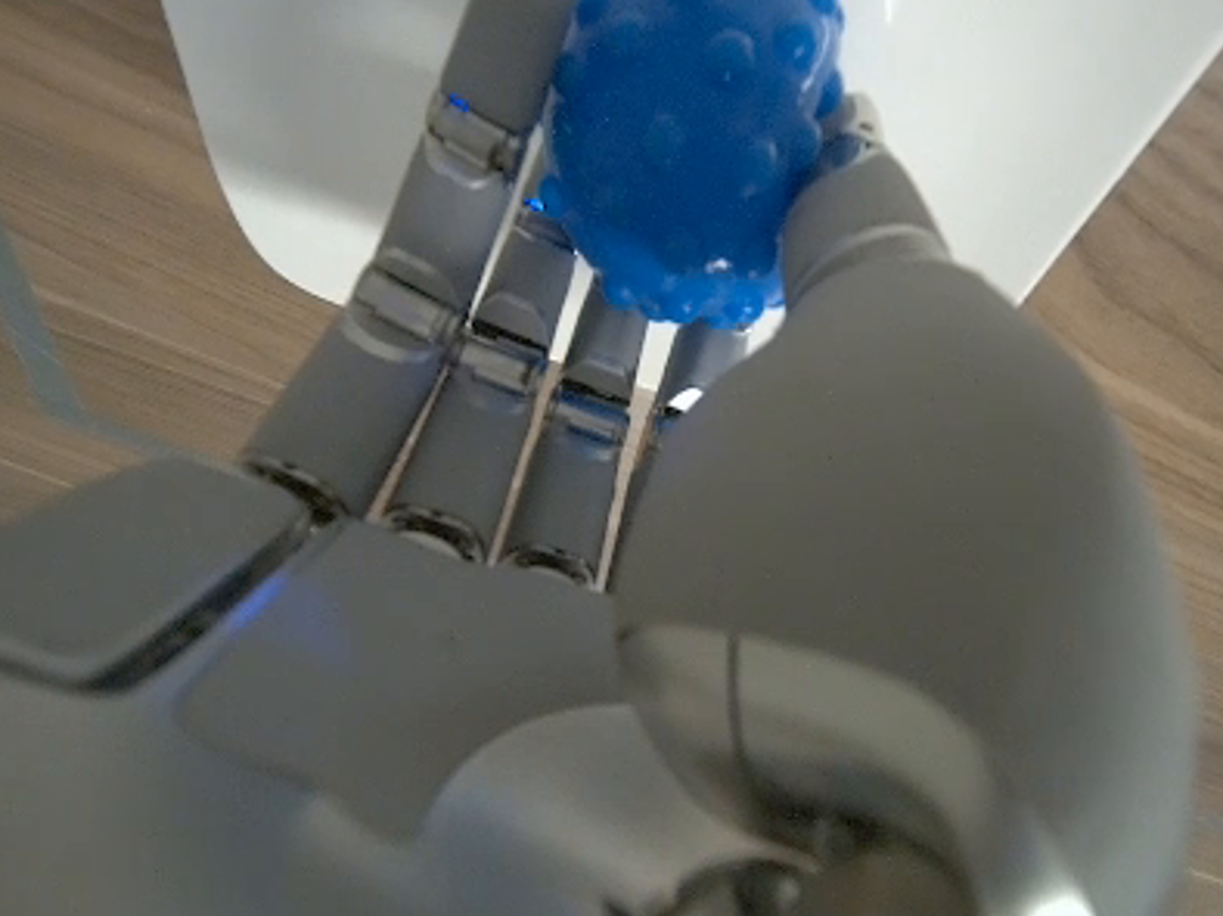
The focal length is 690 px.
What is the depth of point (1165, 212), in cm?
16.8
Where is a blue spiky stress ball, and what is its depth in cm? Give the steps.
Position in the image: (696, 69)
Edge pixels: (552, 80), (814, 157)
Size in pixels = √((814 - 552)² + (157 - 80)²) = 273 px
Actual size ≈ 4.2 cm
Distance from the camera = focal length × actual size / size in pixels = 690 × 4.2 / 273 = 10.6 cm
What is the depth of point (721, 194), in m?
0.10
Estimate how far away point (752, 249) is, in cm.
10.8
